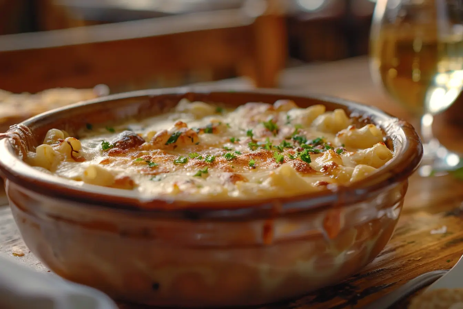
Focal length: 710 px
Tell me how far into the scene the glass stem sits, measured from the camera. 64.4 cm.
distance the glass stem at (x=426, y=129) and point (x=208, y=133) 23.1 cm.
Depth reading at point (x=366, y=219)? 39.2 cm.
